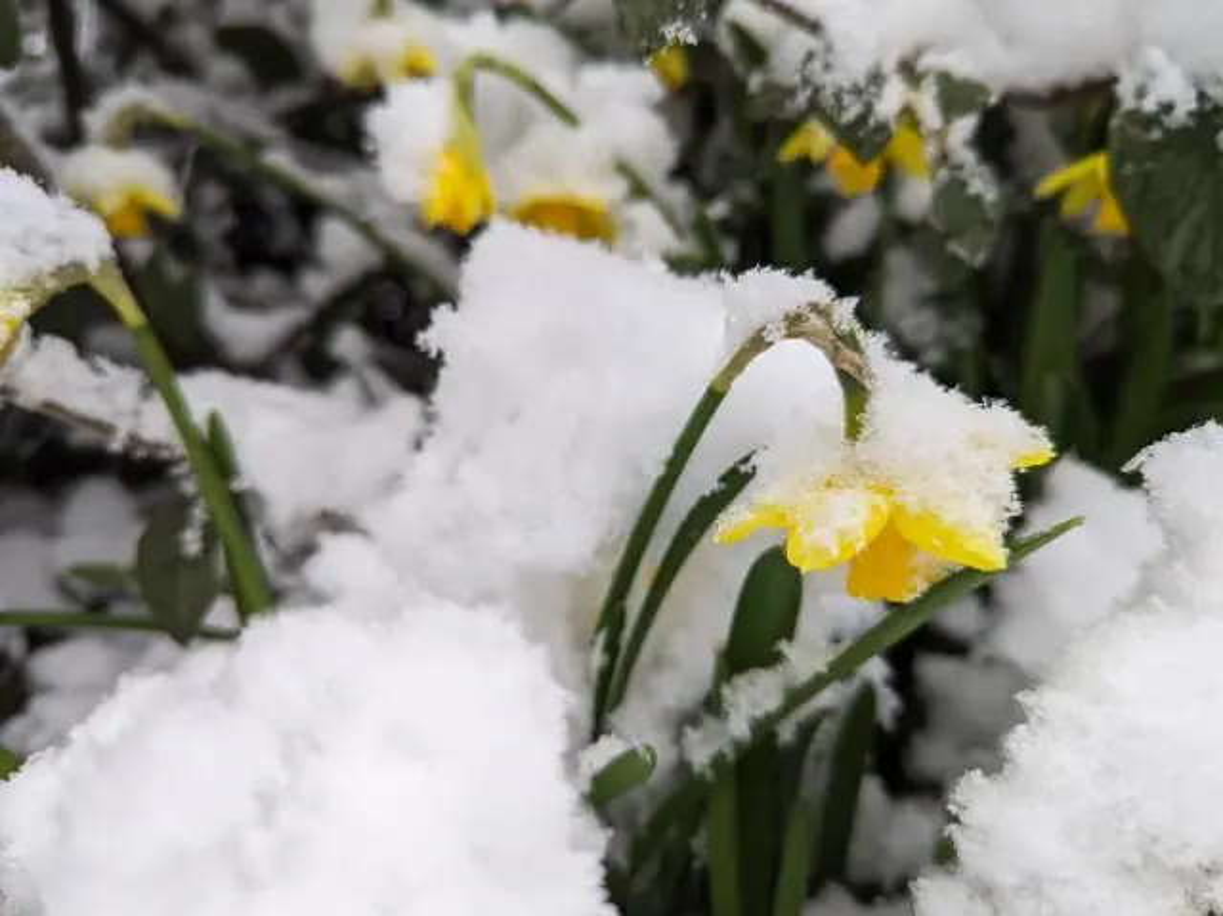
**Question:** please estimate depth for the green stalk bending located at (193, 446)
(A) 25.1cm
(B) 42.9cm
(C) 8.5cm
(D) 14.6cm
**Answer:** (B)

